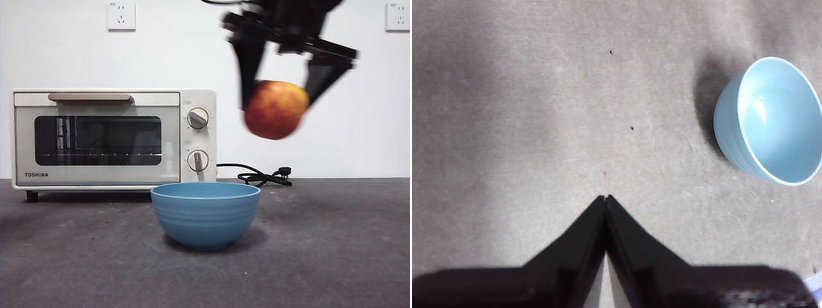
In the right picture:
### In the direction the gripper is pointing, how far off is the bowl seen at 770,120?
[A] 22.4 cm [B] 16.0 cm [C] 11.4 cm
A

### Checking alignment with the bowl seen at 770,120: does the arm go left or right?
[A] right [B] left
A

